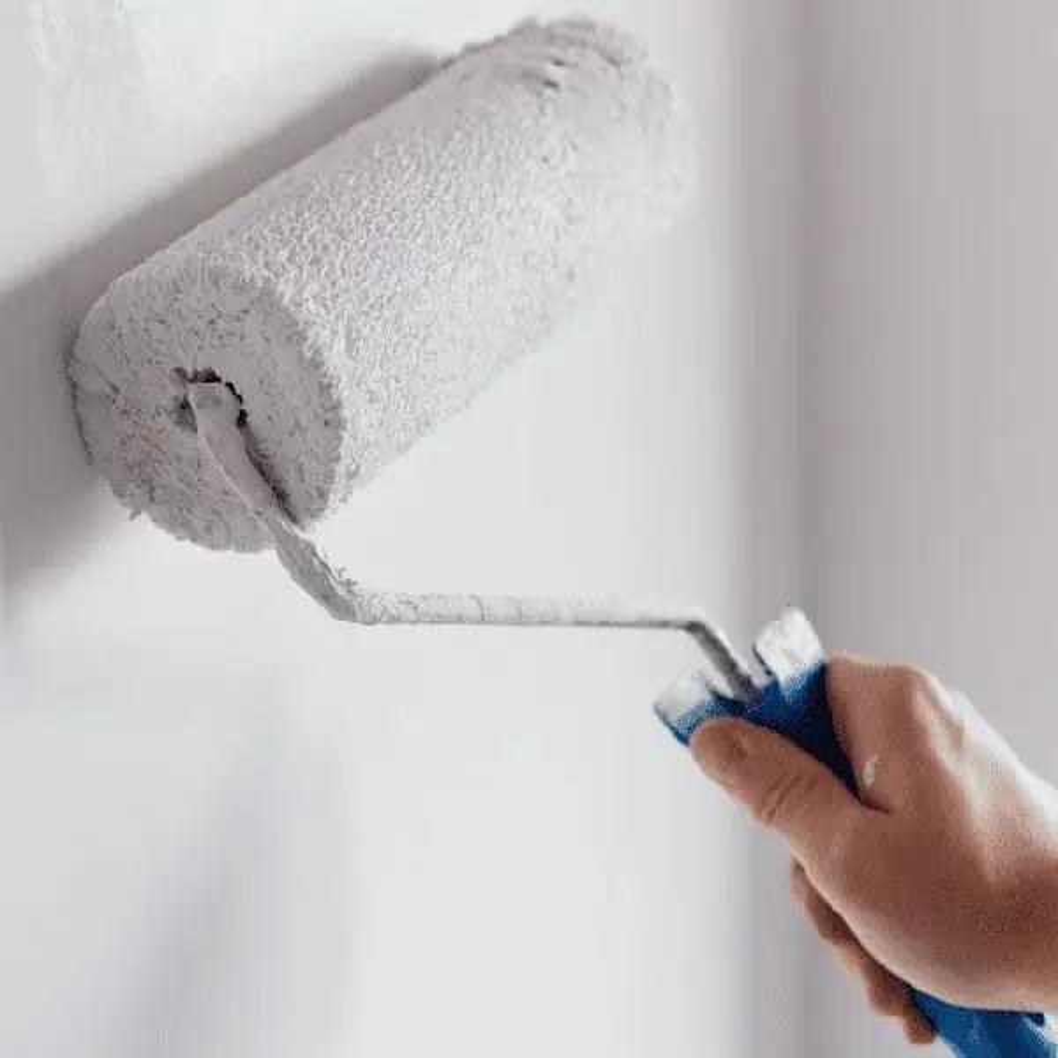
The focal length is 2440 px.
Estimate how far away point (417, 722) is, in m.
0.806
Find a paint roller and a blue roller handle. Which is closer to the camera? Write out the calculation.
Paint roller: at (383, 311), depth ≈ 66.1 cm
Blue roller handle: at (822, 743), depth ≈ 73.2 cm
Comparison: 66.1 < 73.2
Answer: paint roller
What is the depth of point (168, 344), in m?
0.654
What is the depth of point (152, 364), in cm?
66.0
